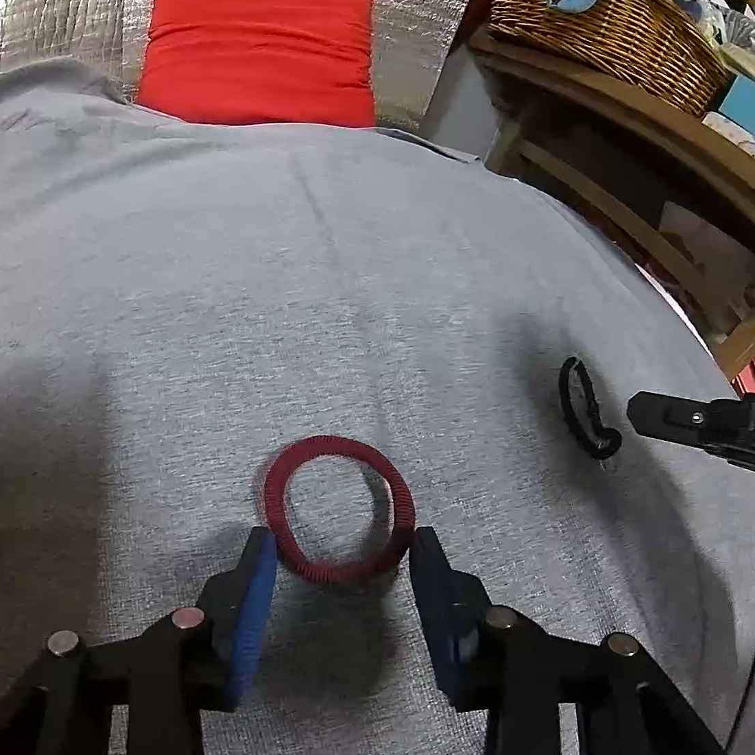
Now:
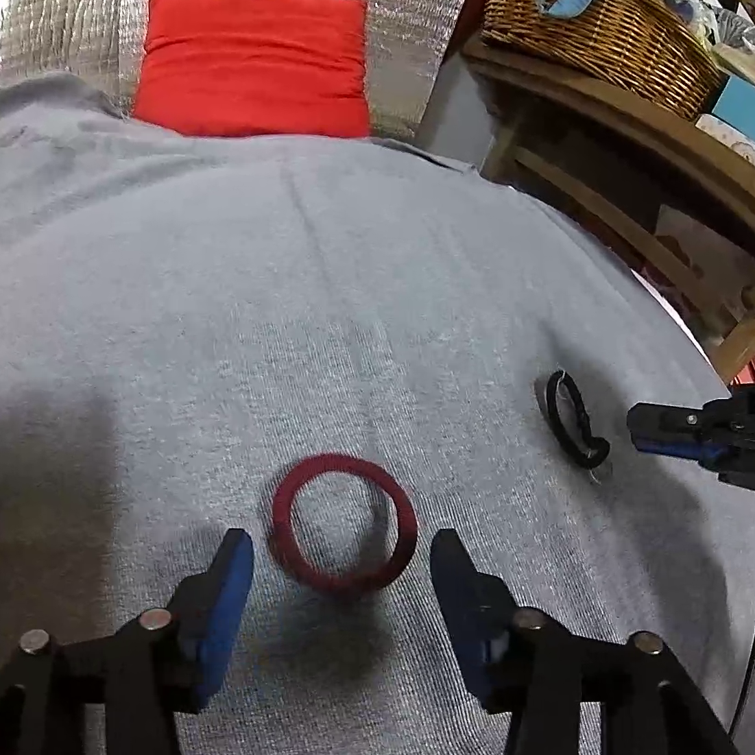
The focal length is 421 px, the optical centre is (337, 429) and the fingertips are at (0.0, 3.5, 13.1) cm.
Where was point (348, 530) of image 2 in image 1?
[349, 516]
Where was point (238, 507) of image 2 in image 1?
[243, 490]
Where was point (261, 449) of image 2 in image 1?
[267, 429]
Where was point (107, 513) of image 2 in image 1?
[104, 495]
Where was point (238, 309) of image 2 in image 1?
[245, 290]
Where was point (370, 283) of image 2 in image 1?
[379, 269]
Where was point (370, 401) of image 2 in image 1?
[380, 383]
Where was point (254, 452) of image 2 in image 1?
[259, 432]
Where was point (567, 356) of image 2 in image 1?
[576, 346]
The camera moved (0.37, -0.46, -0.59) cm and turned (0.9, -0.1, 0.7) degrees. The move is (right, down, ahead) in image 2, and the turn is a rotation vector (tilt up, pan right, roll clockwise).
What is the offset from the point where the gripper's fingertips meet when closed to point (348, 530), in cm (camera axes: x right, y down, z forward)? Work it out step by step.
Match in image 1: (349, 516)
Lens distortion: small
Without the rotation = (349, 516) rotated by (-0.9, 0.1, -0.7) degrees = (351, 523)
Parallax in y = 523 - 530 = -7 px, too small to triangulate
Depth by eye ≈ 14.7 cm
Right of the camera = (x - centre x) · depth / focal length = (348 - 337) · 14.7 / 421 = 0.4 cm
Down from the camera = (y - centre y) · depth / focal length = (530 - 429) · 14.7 / 421 = 3.5 cm
Offset = (right, down, depth) - fingertips = (0.4, 3.5, 14.7) - (0.0, 3.5, 13.1) = (0.4, 0.0, 1.6) cm
Is that point where the fingertips would close? no
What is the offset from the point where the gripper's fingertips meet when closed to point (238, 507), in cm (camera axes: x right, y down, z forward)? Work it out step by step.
Match in image 1: (243, 490)
Lens distortion: small
Without the rotation = (243, 490) rotated by (-0.9, 0.1, -0.7) degrees = (244, 498)
Parallax in y = 498 - 507 = -9 px, too small to triangulate
Depth by eye ≈ 14.6 cm
Right of the camera = (x - centre x) · depth / focal length = (238 - 337) · 14.6 / 421 = -3.4 cm
Down from the camera = (y - centre y) · depth / focal length = (507 - 429) · 14.6 / 421 = 2.7 cm
Offset = (right, down, depth) - fingertips = (-3.4, 2.7, 14.6) - (0.0, 3.5, 13.1) = (-3.4, -0.8, 1.5) cm
Is that point where the fingertips would close? no
